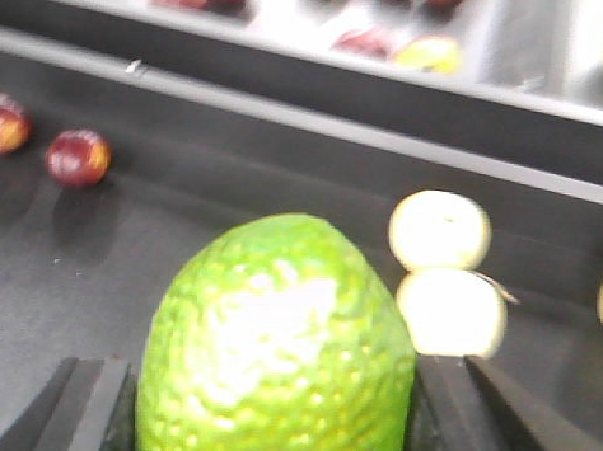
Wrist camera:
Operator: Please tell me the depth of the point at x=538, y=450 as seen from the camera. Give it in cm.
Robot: Close to 9.1 centimetres.
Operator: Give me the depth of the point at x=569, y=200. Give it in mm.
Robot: It's roughly 619 millimetres from the lens.
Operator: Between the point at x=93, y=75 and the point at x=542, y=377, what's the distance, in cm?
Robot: 55.6 centimetres
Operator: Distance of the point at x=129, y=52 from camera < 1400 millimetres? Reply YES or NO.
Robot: YES
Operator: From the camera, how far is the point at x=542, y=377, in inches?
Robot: Estimated at 21.9 inches.
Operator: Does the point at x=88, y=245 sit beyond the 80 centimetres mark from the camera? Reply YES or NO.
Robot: NO
